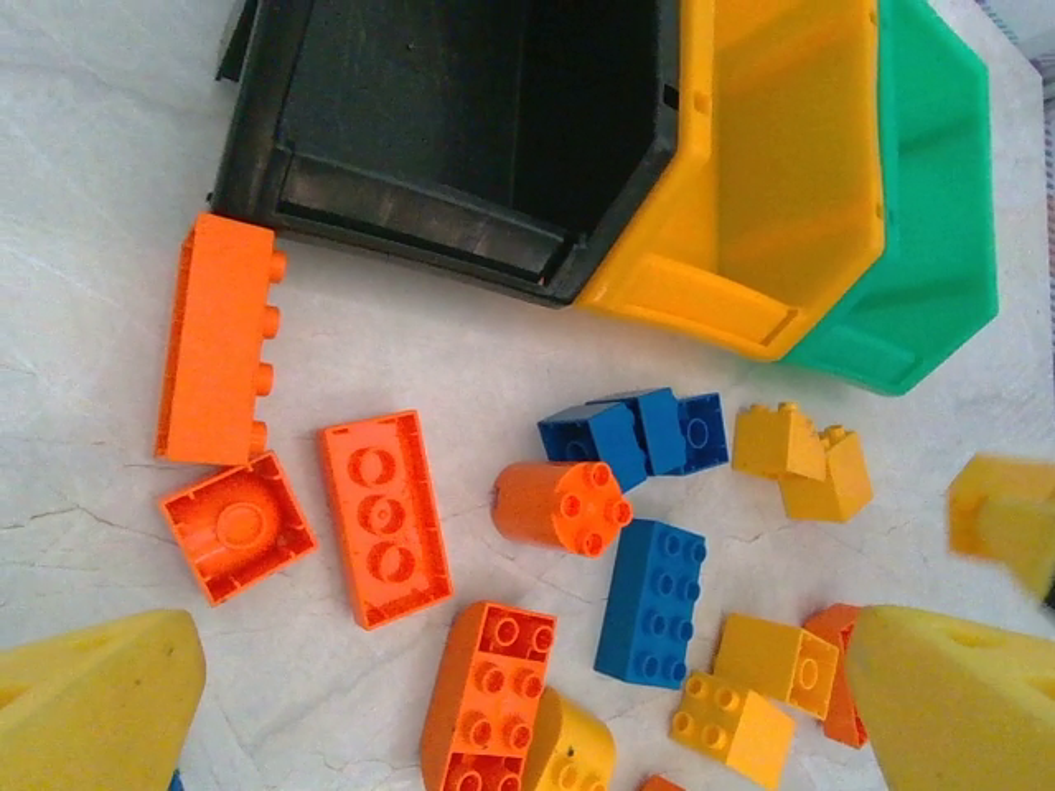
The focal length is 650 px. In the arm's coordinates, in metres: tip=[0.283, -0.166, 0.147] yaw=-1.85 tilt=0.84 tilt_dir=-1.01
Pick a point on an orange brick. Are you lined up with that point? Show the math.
Orange brick: pixel (225, 317)
Spot straight below the gripper: (287, 567)
Offset right in the picture ≈ -0.023 m
Offset up in the picture ≈ 0.066 m
Picture right, in the arm's axes = (cos(yaw), sin(yaw)) = (cos(-1.85), sin(-1.85)) = (-0.276, -0.961)
Picture up, in the arm's axes = (-sin(yaw), cos(yaw)) = (0.961, -0.276)
Move = offset right · picture right + offset up · picture up = -0.023 · (-0.276, -0.961) + 0.066 · (0.961, -0.276) = (0.070, 0.004) m
Goal = tip + move = (0.283, -0.166) + (0.070, 0.004) = (0.353, -0.162) m
Length of the move = √(0.070² + 0.004²) = 0.070 m
Lined up (within 0.02 m)? 0.070 ≥ 0.02, so no
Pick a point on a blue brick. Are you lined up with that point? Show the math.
Blue brick: pixel (647, 630)
Spot straight below the gripper: (287, 567)
Offset right in the picture ≈ 0.139 m
Offset up in the picture ≈ -0.034 m
Picture right, in the arm's axes = (cos(yaw), sin(yaw)) = (cos(-1.85), sin(-1.85)) = (-0.276, -0.961)
Picture up, in the arm's axes = (-sin(yaw), cos(yaw)) = (0.961, -0.276)
Move = offset right · picture right + offset up · picture up = 0.139 · (-0.276, -0.961) + (-0.034) · (0.961, -0.276) = (-0.071, -0.124) m
Goal = tip + move = (0.283, -0.166) + (-0.071, -0.124) = (0.212, -0.290) m
Length of the move = √((-0.071)² + (-0.124)²) = 0.143 m
Lined up (within 0.02 m)? 0.143 ≥ 0.02, so no
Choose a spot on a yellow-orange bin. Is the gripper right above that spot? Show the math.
Yellow-orange bin: pixel (755, 229)
Spot straight below the gripper: (287, 567)
Offset right in the picture ≈ 0.205 m
Offset up in the picture ≈ 0.141 m
Picture right, in the arm's axes = (cos(yaw), sin(yaw)) = (cos(-1.85), sin(-1.85)) = (-0.276, -0.961)
Picture up, in the arm's axes = (-sin(yaw), cos(yaw)) = (0.961, -0.276)
Move = offset right · picture right + offset up · picture up = 0.205 · (-0.276, -0.961) + 0.141 · (0.961, -0.276) = (0.079, -0.236) m
Goal = tip + move = (0.283, -0.166) + (0.079, -0.236) = (0.362, -0.402) m
Length of the move = √(0.079² + (-0.236)²) = 0.249 m
Lined up (within 0.02 m)? 0.249 ≥ 0.02, so no
